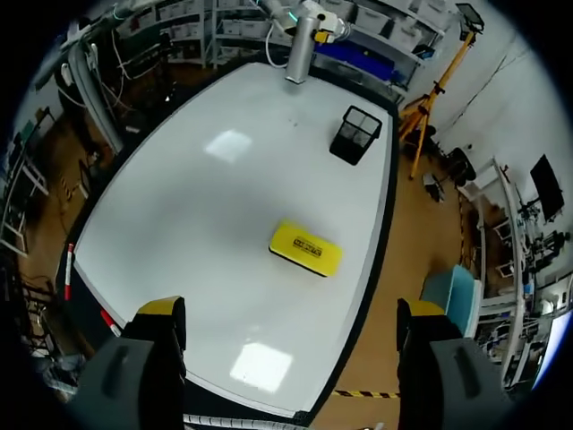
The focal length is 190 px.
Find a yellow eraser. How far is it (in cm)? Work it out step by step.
Position in the image: (293, 244)
Edge pixels: (274, 233), (339, 264)
Apparent size = √((339 − 274)² + (264 − 233)²) = 72 px
Real size ≈ 11.1 cm
Depth = focal length × real size / apparent size = 190 × 11.1 / 72 = 29.3 cm
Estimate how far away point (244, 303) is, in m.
0.26
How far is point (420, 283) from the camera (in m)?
1.16
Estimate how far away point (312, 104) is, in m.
0.47
